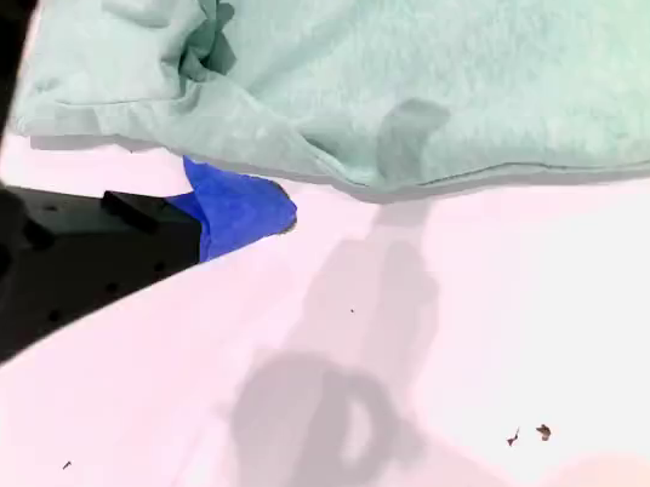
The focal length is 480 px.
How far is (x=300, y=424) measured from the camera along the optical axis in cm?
13.4

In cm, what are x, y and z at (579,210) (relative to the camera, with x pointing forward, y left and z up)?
(10.9, -5.8, 0.8)

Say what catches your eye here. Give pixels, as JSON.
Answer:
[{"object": "tshirt", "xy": [501, 63]}]

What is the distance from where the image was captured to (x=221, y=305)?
160 mm

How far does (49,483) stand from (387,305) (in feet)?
0.521

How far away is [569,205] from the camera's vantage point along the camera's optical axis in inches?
4.36

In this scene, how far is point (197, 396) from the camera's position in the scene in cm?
15.6

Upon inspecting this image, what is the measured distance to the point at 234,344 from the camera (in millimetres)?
153

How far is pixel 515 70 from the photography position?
11.8 cm

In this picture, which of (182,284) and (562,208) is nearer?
(562,208)

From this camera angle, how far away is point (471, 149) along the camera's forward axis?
0.384 feet

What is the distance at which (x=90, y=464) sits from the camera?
175mm

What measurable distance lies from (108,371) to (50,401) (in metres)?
0.039

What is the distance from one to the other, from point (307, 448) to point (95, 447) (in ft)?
0.310

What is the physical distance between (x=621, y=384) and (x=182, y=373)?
12.7 centimetres

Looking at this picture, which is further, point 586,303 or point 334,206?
point 334,206

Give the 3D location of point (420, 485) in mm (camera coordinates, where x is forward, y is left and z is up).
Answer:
(113, -22, -57)

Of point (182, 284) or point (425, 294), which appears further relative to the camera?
point (182, 284)
